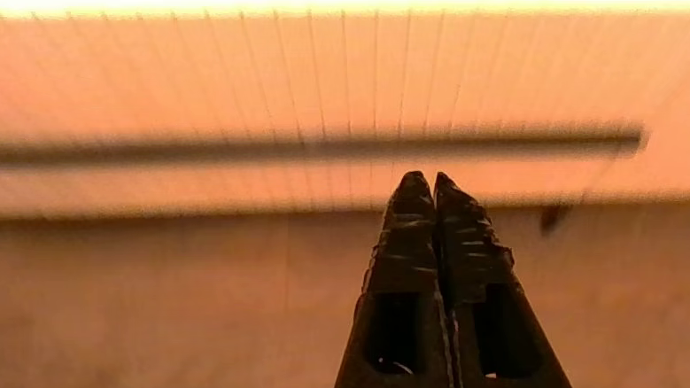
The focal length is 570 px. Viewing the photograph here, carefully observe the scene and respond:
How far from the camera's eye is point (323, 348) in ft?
2.27

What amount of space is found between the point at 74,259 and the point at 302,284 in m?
0.32

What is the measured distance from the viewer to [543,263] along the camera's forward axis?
718 mm

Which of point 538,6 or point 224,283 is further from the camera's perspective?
point 224,283

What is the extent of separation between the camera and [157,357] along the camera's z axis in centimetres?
70.8

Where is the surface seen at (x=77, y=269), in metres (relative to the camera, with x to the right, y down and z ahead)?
(-0.358, 0.103, 0.780)

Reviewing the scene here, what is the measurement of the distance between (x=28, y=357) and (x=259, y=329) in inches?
11.56

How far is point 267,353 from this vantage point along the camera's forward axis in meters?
0.70

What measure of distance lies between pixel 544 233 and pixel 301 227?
1.057ft

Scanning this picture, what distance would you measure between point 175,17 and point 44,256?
56.9 cm

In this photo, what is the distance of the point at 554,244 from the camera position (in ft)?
2.39

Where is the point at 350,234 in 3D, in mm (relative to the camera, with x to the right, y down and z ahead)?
(8, 54, 756)

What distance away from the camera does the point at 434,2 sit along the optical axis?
349 mm

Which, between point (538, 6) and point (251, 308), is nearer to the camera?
point (538, 6)

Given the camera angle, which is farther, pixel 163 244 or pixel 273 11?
pixel 163 244

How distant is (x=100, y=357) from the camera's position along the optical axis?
717 millimetres

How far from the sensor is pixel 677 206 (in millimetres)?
738
